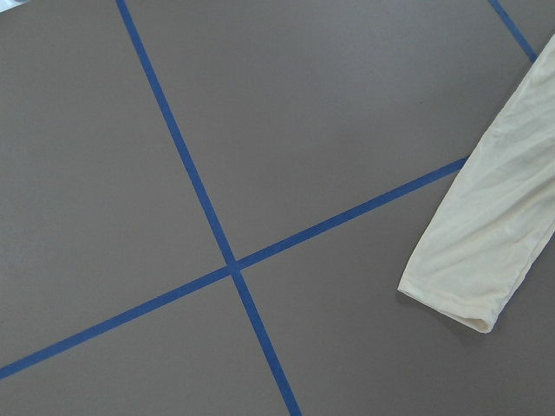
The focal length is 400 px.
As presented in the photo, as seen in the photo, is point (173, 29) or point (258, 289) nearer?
point (258, 289)

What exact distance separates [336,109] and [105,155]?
25.5 cm

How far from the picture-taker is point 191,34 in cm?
46.8

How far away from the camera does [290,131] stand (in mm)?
437

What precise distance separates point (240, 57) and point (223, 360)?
0.326 meters

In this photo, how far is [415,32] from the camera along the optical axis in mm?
464

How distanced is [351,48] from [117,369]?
1.372 ft

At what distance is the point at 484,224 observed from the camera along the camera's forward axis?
40.2 centimetres

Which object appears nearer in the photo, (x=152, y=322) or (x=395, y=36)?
(x=152, y=322)

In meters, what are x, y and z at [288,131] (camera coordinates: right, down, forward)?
(0.011, -0.086, 0.437)

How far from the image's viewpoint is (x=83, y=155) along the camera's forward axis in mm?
434

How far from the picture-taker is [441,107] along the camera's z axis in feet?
1.446

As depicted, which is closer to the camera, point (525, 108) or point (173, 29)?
point (525, 108)

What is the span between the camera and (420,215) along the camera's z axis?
1.353 feet

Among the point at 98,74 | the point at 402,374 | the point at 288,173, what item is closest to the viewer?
the point at 402,374

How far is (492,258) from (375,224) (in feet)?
0.384

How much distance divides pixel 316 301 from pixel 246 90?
240 millimetres

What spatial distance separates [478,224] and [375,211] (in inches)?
3.96

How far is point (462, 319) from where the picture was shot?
37.8 cm

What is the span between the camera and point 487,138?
0.426 metres

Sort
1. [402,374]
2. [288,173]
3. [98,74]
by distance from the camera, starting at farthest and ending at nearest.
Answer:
[98,74] → [288,173] → [402,374]

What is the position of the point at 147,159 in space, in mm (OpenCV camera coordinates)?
(-139, -54, 431)

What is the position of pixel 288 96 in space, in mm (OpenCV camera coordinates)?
(11, -126, 447)
